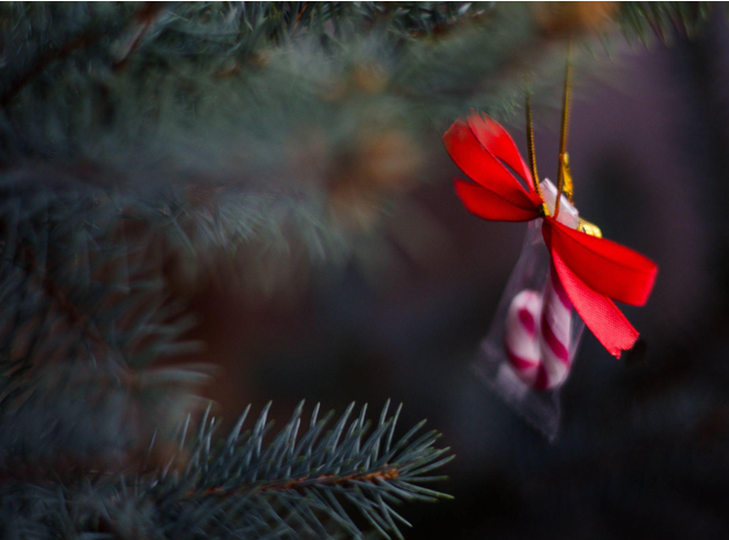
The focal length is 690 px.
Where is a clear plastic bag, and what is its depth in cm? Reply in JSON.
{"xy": [533, 330], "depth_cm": 24.2}
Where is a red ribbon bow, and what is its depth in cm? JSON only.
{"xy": [564, 243], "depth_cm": 20.8}
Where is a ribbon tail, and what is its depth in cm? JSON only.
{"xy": [597, 310], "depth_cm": 20.5}
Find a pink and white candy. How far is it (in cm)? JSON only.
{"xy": [541, 323], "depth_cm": 23.9}
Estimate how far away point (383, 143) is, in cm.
15.6
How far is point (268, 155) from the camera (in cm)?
14.6
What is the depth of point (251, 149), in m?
0.14
